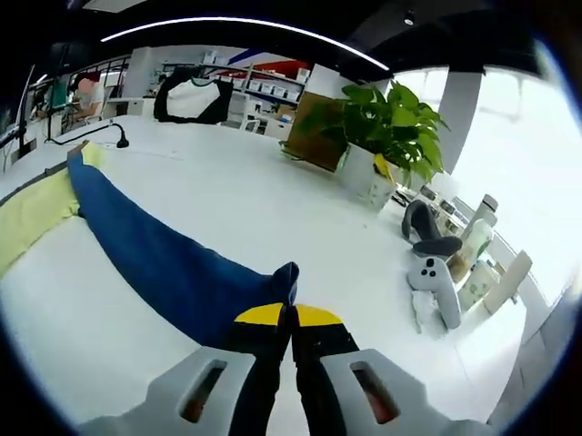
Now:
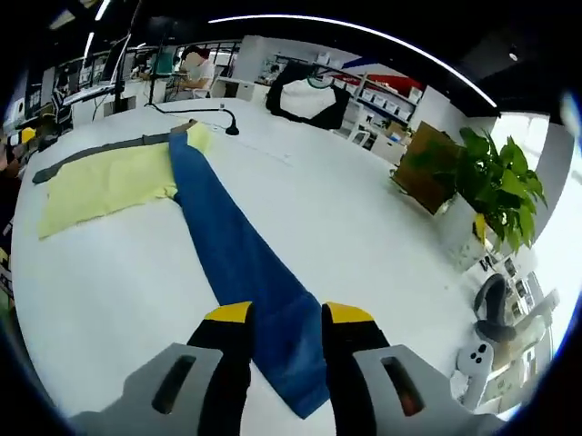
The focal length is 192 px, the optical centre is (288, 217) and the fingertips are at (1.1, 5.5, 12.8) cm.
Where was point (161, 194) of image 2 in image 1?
[67, 214]
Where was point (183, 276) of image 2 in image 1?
[101, 282]
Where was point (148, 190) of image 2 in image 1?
[56, 213]
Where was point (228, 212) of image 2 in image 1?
[129, 212]
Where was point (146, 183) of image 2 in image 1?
[53, 208]
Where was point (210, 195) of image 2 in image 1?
[111, 202]
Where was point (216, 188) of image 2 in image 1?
[115, 194]
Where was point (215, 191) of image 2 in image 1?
[115, 197]
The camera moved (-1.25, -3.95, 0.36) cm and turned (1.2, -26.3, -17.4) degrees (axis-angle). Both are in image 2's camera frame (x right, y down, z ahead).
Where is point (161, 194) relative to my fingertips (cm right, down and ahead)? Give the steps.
In image 1: (67, 214)
Lens distortion: too large to triangulate
Depth by eye ≈ 21.6 cm
Right of the camera ≈ -17.1 cm
Down from the camera ≈ -3.0 cm
From the fingertips = (right, down, depth) - fingertips = (-17.1, -3.0, 21.6) - (1.1, 5.5, 12.8) = (-18.2, -8.5, 8.8) cm
Between the fingers? no
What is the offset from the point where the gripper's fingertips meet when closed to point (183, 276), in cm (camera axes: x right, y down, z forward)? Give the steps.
In image 1: (101, 282)
Lens distortion: too large to triangulate
Depth by eye ≈ 15.7 cm
Right of the camera ≈ -10.1 cm
Down from the camera ≈ 5.7 cm
From the fingertips = (right, down, depth) - fingertips = (-10.1, 5.7, 15.7) - (1.1, 5.5, 12.8) = (-11.2, 0.2, 2.9) cm
Between the fingers? no
